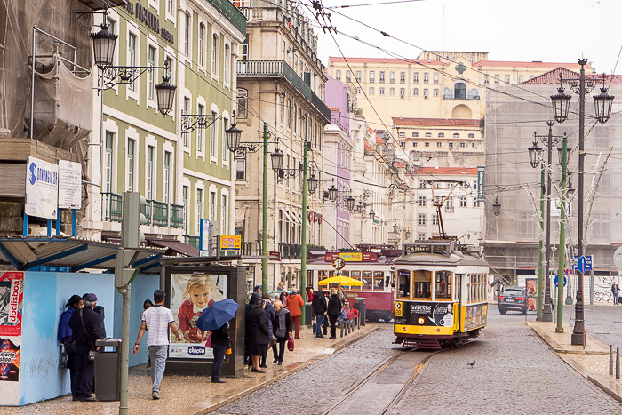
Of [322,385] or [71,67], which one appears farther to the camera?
[71,67]

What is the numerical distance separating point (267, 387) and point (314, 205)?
45.7 metres

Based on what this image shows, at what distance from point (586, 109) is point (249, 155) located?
30057 mm

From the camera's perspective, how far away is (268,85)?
52.0 metres

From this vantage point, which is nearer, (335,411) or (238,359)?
(335,411)

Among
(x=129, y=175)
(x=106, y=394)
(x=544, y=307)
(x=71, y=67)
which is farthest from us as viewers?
(x=544, y=307)

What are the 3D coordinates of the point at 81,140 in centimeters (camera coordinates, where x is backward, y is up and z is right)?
(-2267, 155, -536)

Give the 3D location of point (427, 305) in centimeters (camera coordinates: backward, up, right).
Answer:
(-2777, -279, 334)

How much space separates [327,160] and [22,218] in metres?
52.1

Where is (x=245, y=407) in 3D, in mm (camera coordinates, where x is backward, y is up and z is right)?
(-15055, -3096, -1011)

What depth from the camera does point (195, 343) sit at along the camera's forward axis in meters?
18.9

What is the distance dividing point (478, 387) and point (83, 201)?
1048 cm

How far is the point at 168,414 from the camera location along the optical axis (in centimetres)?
1357

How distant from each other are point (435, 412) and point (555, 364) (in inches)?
390

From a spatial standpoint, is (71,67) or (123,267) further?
(71,67)

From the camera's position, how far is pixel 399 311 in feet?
92.3

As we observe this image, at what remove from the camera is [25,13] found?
2025 cm

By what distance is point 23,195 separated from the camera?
16.7 meters

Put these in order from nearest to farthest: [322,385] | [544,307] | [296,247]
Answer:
[322,385]
[544,307]
[296,247]

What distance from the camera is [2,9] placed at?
19672mm

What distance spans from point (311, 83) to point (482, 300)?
3346cm

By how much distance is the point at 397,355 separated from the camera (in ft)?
85.0

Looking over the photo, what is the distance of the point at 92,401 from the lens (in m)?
15.0
